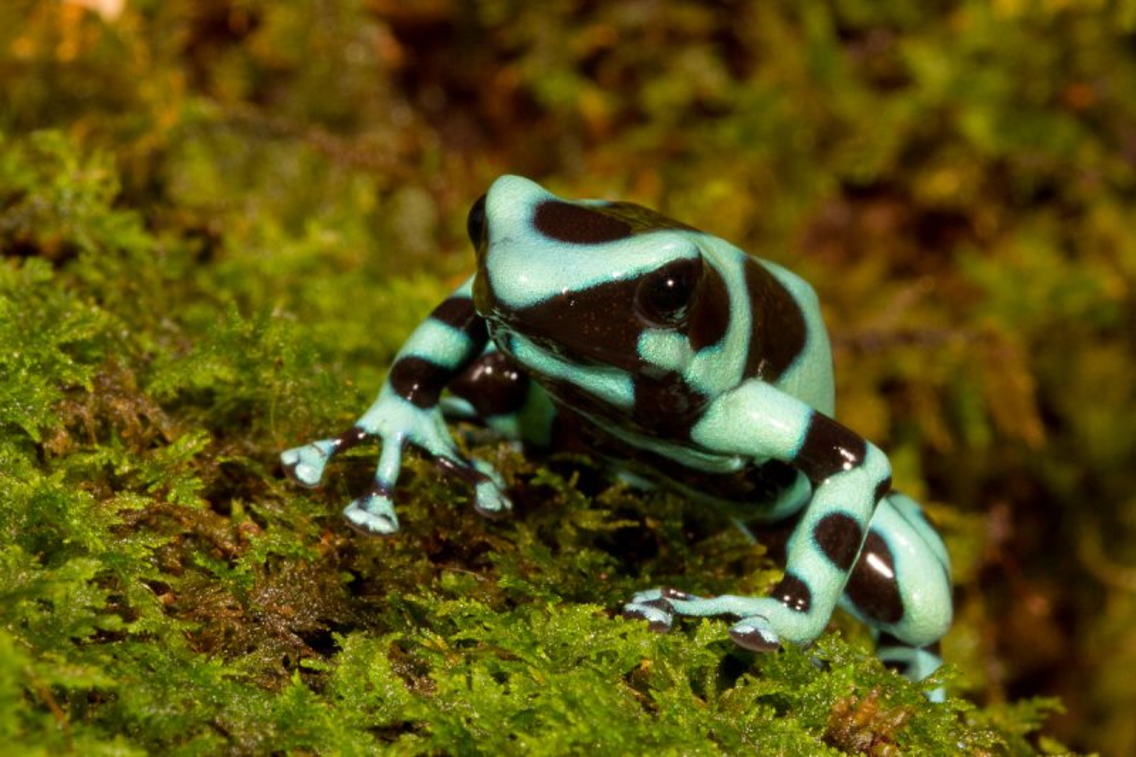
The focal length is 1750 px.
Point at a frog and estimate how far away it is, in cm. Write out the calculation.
Location: (662, 414)
Edges: (452, 294), (946, 573)
Span in pixels = √((946 − 452)² + (573 − 294)²) = 567 px
Real span ≈ 2.6 cm
Depth = focal length × real span / span in pixels = 1750 × 2.6 / 567 = 8.0 cm
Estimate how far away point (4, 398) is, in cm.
8.0
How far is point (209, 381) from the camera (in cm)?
8.8
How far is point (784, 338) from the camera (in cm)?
8.5
